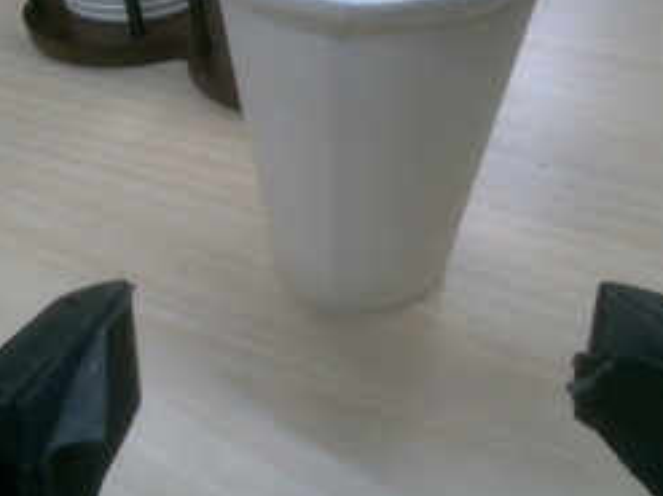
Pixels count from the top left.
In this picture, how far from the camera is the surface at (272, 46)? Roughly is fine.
11 centimeters

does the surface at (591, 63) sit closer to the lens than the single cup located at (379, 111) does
No

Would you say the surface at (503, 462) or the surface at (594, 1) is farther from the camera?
The surface at (594, 1)

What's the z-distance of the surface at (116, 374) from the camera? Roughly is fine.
9 centimeters

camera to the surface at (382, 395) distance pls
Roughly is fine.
15 centimeters

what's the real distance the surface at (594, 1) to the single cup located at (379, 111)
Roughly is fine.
27 centimeters

